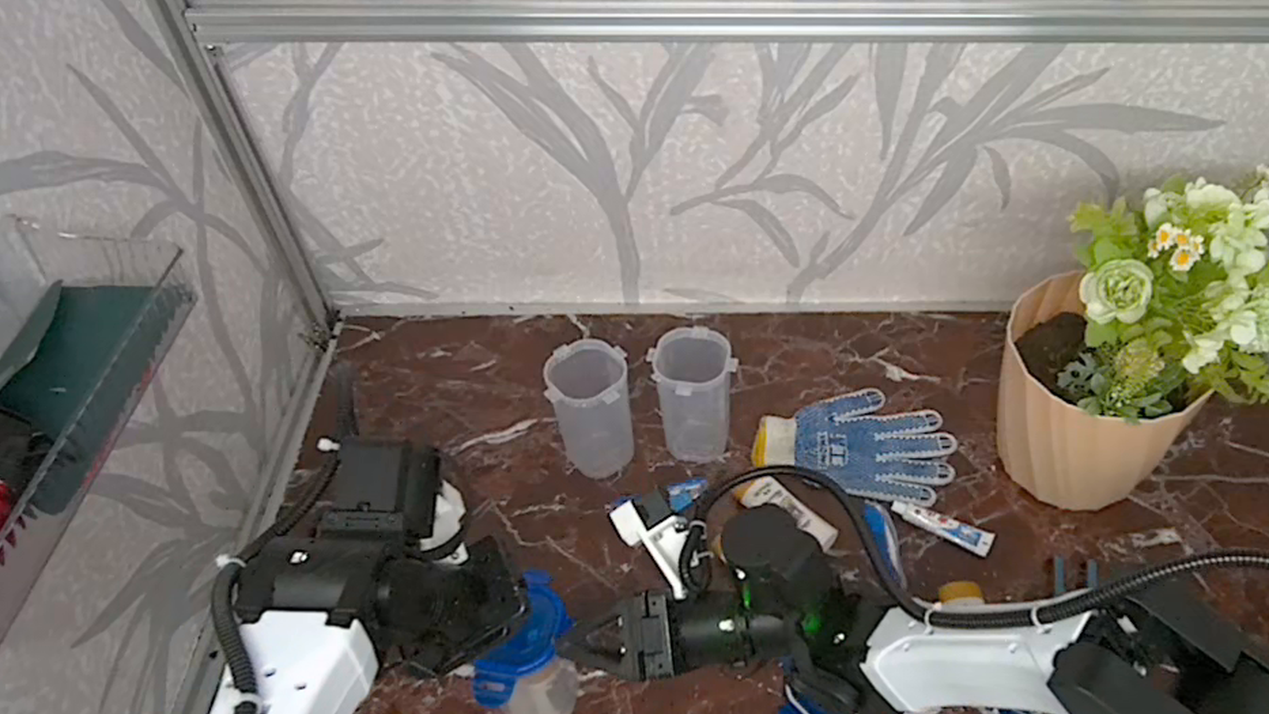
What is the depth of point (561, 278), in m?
1.246
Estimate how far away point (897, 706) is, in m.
0.685
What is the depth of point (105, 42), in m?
0.877
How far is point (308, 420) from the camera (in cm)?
114.1
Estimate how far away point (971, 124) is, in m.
1.083
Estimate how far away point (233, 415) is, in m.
1.090
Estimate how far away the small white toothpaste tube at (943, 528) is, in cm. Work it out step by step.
Actual size ≈ 11.4 cm
Endpoints: (890, 508), (996, 548)
Size in the image = sqrt((996 - 890)^2 + (548 - 508)^2) = 113 px
Focal length ≈ 1000 px
Depth = focal length * actual size / size in the image = 1000 * 11.4 / 113 = 100.9 cm
